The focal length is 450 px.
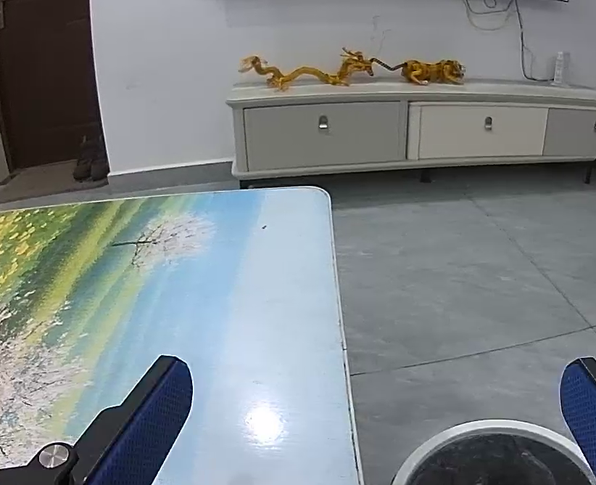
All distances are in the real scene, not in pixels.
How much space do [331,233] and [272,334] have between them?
0.537 ft

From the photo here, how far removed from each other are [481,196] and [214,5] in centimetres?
128.7

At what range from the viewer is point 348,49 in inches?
65.48

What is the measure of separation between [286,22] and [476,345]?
135.7cm

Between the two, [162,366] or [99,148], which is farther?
[99,148]

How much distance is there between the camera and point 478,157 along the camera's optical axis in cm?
162.8

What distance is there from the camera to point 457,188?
1.697 m

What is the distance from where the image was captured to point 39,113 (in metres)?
2.283

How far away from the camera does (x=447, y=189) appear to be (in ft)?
5.533

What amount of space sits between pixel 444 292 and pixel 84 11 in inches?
90.75

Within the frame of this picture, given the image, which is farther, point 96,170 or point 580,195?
point 96,170

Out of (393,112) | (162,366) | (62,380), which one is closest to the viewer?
(162,366)

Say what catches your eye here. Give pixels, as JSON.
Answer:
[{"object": "bin", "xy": [584, 471]}]

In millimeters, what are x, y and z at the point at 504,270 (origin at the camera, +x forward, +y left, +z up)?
(1190, -589, -83)

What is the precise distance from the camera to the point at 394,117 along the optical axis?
60.33 inches

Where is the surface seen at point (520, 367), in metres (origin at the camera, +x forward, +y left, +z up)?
(0.854, -0.470, -0.276)

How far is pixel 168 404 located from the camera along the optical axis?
10.1 cm

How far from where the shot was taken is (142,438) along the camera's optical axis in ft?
0.287
